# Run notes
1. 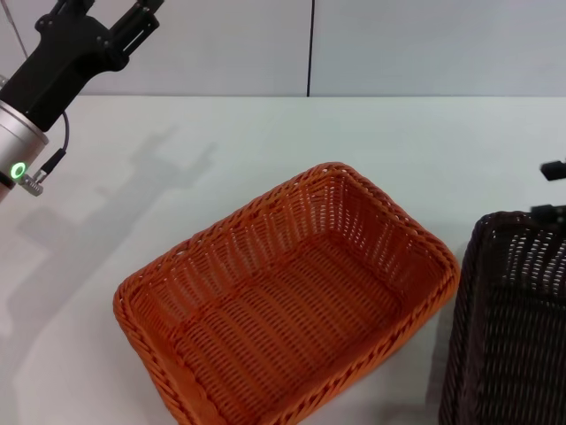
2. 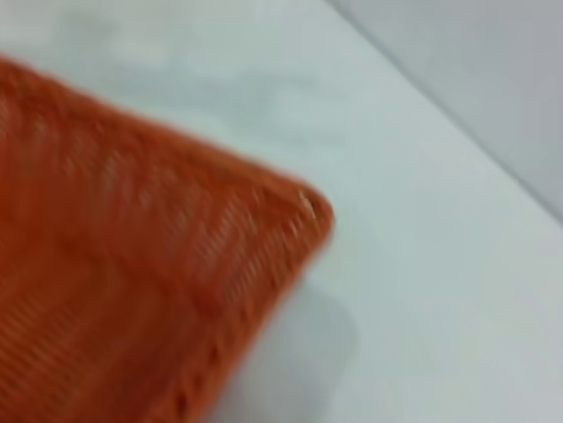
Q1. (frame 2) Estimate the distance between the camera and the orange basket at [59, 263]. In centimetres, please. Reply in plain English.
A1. About 40.8 centimeters from the camera.

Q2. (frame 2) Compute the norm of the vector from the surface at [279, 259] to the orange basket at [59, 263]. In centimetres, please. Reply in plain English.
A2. Looks like 13.8 centimeters.

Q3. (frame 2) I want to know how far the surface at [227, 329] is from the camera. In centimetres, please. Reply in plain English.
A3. The depth is 28.7 centimeters.

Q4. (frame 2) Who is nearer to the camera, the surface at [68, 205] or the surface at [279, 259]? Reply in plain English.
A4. The surface at [279, 259] is nearer the lens.

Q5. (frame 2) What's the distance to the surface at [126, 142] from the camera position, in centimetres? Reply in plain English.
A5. That's 38.8 centimeters.

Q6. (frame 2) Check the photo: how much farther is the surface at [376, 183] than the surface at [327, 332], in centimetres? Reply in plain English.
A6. My estimate is 11.5 centimeters.

